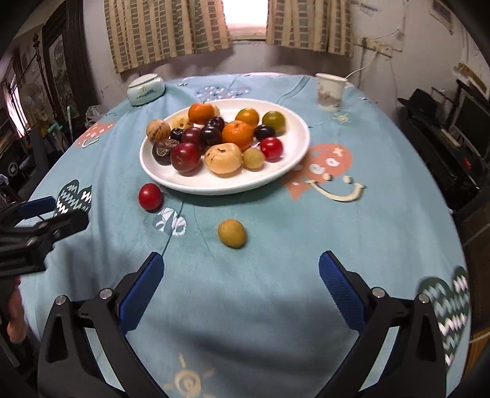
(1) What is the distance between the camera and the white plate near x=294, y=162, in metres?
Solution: 0.204 m, roughly.
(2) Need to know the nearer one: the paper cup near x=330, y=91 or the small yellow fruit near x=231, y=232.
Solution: The small yellow fruit.
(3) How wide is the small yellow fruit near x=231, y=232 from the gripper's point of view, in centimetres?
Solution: About 2.5 cm, judging by the image.
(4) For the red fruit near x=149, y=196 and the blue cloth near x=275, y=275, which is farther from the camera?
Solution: The red fruit is the farther one.
